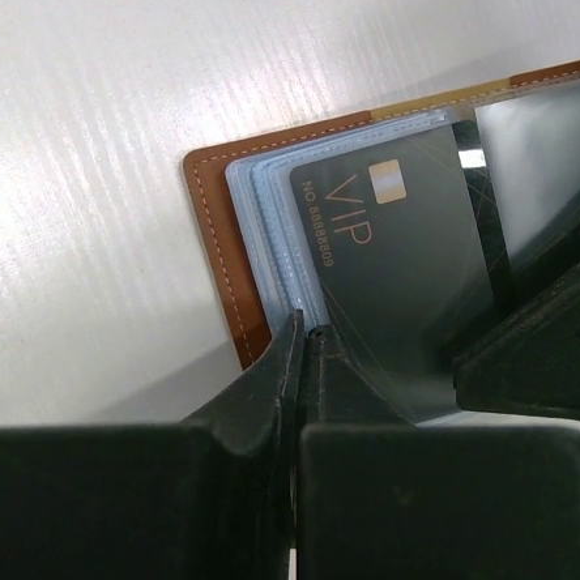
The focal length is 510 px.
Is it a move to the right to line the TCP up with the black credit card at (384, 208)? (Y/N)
Y
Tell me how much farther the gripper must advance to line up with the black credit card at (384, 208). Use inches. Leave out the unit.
1.0
